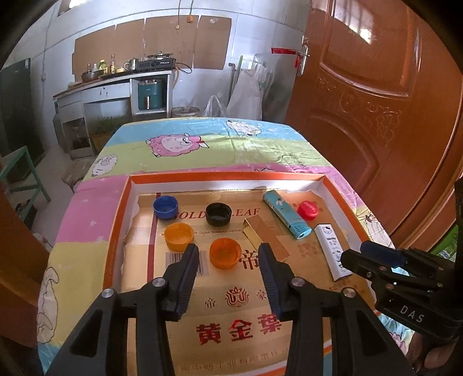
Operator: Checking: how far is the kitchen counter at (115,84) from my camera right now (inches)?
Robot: 38.7 inches.
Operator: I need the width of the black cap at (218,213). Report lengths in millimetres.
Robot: 31 millimetres.
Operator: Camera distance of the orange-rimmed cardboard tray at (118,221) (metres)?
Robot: 0.161 metres.
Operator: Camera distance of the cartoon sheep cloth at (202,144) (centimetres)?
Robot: 35.1 centimetres.
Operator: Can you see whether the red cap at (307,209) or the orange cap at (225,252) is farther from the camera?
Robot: The red cap.
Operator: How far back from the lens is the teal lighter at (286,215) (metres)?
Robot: 0.215 metres.
